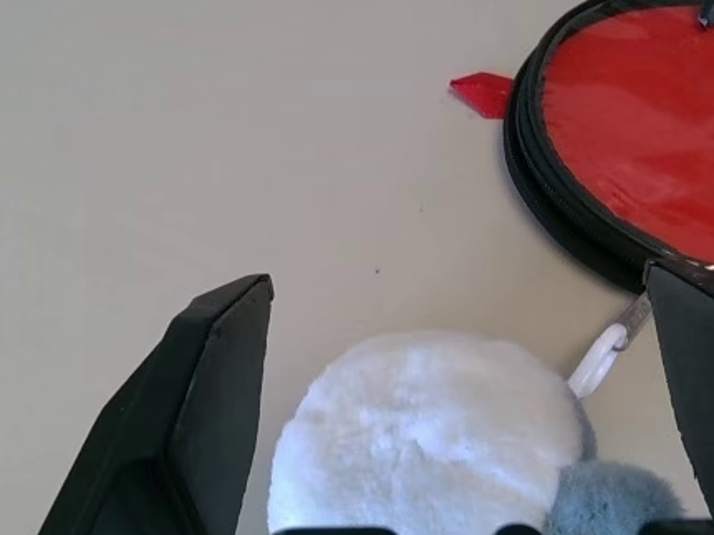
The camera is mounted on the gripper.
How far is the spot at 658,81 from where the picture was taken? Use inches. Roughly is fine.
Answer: 11 inches from the camera.
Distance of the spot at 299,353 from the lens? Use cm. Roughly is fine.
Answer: Around 25 centimetres.
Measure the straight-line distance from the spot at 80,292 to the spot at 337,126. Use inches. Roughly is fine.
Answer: 5 inches
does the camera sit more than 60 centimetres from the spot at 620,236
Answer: Nope.
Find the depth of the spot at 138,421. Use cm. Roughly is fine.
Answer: Close to 8 centimetres.
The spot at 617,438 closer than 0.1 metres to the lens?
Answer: Nope.
